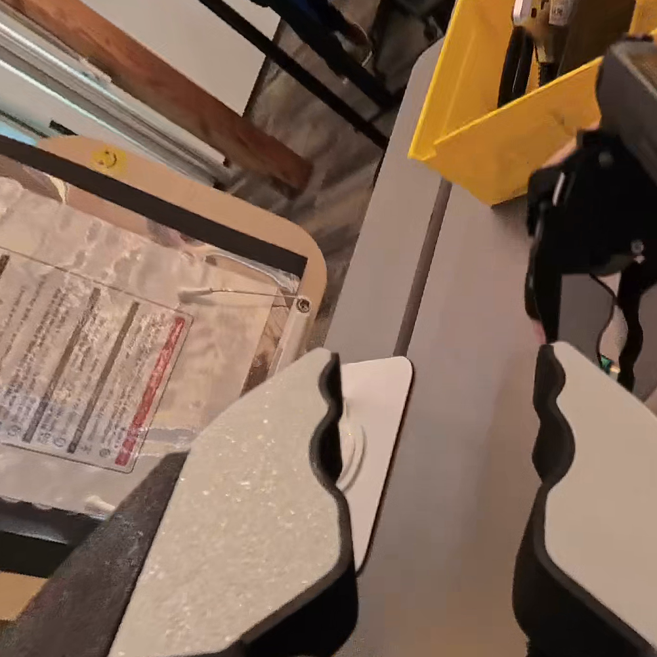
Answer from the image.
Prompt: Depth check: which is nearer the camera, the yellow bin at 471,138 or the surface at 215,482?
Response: The surface at 215,482

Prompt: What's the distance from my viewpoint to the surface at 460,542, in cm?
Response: 38.2 cm

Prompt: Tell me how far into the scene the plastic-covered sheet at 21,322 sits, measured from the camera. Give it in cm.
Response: 42.6 cm

